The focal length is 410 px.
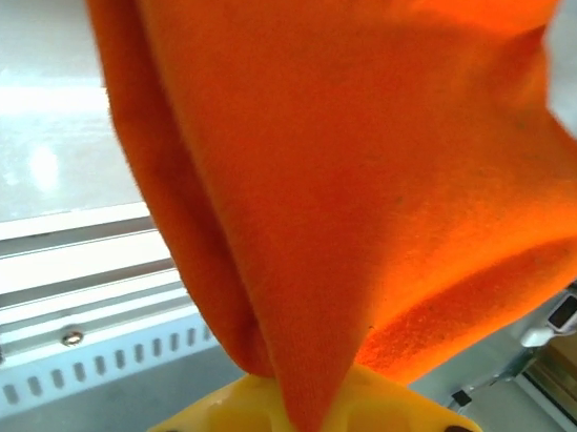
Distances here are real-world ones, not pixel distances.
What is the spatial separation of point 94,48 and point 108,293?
123 millimetres

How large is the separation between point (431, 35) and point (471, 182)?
0.232ft

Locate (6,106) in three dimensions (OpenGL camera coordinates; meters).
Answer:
(-0.098, 0.038, -0.148)

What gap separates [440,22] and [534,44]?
7.6 centimetres

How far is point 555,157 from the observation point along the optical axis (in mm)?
205

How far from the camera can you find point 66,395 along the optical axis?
0.245 m

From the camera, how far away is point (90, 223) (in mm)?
189

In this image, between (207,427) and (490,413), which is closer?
(207,427)

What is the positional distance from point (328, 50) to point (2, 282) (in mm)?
171

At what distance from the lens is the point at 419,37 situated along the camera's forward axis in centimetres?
18.1

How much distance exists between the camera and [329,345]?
0.270 ft

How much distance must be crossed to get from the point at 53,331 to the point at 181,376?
104 millimetres

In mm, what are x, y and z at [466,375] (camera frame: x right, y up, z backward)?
(311, -279, -697)

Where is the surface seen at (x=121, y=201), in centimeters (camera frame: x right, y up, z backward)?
(-7.6, 0.7, -19.1)

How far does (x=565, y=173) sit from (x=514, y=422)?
2.346m

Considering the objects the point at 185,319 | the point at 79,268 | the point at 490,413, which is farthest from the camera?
the point at 490,413

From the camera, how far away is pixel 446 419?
0.205 feet

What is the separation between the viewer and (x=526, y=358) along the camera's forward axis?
842 millimetres

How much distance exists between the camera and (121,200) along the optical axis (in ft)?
0.625

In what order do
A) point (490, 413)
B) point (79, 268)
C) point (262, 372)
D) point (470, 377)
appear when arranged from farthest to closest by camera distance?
point (490, 413), point (470, 377), point (79, 268), point (262, 372)

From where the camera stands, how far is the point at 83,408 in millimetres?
260

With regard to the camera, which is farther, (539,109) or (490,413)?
(490,413)

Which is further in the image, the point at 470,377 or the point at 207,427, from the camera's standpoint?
the point at 470,377
